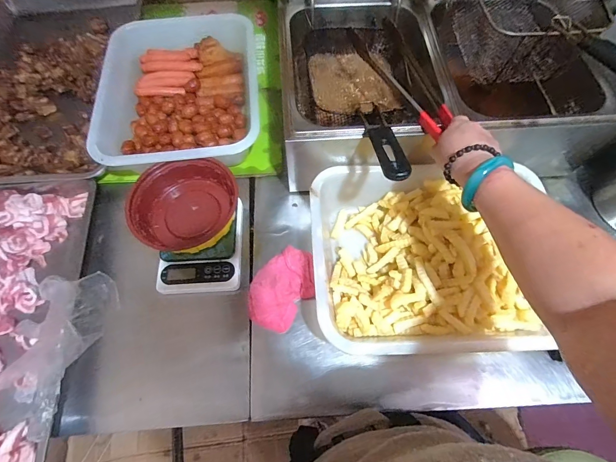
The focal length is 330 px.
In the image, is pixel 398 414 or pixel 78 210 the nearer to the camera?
pixel 398 414

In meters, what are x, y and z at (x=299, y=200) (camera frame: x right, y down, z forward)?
(-0.016, -0.059, 0.630)

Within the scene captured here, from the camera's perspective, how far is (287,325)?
1.704 ft

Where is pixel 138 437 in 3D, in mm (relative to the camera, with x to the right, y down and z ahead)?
(-569, 693, 1096)

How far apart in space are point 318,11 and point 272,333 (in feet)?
1.971

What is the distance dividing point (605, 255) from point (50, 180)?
0.797 meters

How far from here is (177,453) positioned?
2.398 feet

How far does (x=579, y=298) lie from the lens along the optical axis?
0.259 meters

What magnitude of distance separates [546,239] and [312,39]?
1.894ft

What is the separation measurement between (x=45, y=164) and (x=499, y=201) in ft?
2.453

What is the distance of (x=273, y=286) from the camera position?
52.5 centimetres

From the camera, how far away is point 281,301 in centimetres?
52.3

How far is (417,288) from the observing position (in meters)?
0.473

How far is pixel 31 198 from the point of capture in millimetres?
589

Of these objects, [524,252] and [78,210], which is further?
[78,210]

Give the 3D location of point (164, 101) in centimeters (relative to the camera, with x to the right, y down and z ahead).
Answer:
(-30.2, -27.3, 68.5)

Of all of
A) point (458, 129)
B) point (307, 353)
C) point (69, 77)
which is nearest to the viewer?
point (458, 129)

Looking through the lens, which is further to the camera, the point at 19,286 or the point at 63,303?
the point at 19,286

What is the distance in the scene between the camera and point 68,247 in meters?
0.586

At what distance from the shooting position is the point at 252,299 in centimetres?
52.7

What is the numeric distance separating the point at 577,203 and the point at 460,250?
353mm

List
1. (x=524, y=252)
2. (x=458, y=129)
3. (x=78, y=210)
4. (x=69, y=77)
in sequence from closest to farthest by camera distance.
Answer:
(x=524, y=252)
(x=458, y=129)
(x=78, y=210)
(x=69, y=77)

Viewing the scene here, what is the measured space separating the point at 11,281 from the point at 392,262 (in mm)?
632
